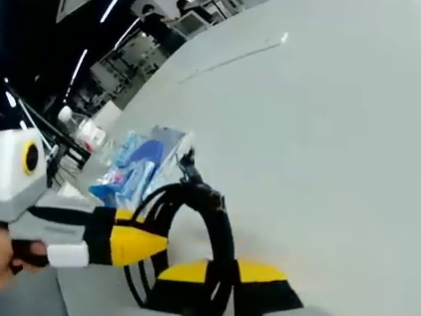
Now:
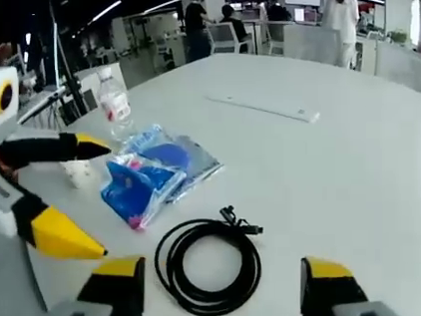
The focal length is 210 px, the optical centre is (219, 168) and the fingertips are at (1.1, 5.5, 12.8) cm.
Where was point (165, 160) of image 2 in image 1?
[140, 160]
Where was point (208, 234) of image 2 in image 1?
[179, 206]
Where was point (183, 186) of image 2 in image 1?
[153, 177]
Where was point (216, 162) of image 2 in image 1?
[182, 134]
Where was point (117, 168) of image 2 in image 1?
[99, 190]
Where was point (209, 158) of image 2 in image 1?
[177, 135]
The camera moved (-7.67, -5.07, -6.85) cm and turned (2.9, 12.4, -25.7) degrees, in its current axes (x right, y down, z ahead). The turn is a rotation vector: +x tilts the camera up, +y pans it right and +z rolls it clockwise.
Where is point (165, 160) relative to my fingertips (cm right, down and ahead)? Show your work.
In image 1: (140, 160)
Lens distortion: small
Without the rotation = (140, 160) rotated by (-2.9, -12.4, 25.7) degrees = (95, 122)
Parallax in x = 95 - 165 = -70 px
Pixels from centre = 95 - 219 = -124 px
Depth = (focal length · move right - pixels from centre · move ahead) / parallax = (210 · (-7.67) - (-124) · (-6.85)) / (-70) = (-1610.7 - 849.4) / (-70) = -2460.1 / (-70) = 35.1 cm
Right of the camera ≈ -9.3 cm
Down from the camera ≈ -1.3 cm
Offset = (right, down, depth) - fingertips = (-9.3, -1.3, 35.1) - (1.1, 5.5, 12.8) = (-10.4, -6.8, 22.3) cm
Between the fingers? no
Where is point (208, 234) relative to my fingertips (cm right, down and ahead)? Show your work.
In image 1: (179, 206)
Lens distortion: small
Without the rotation = (179, 206) rotated by (-2.9, -12.4, 25.7) degrees = (113, 186)
Parallax in x = 113 - 208 = -95 px
Pixels from centre = 113 - 219 = -106 px
Depth = (focal length · move right - pixels from centre · move ahead) / parallax = (210 · (-7.67) - (-106) · (-6.85)) / (-95) = (-1610.7 - 726.1) / (-95) = -2336.8 / (-95) = 24.6 cm
Right of the camera ≈ -1.4 cm
Down from the camera ≈ 8.1 cm
Offset = (right, down, depth) - fingertips = (-1.4, 8.1, 24.6) - (1.1, 5.5, 12.8) = (-2.5, 2.6, 11.8) cm
Between the fingers? no
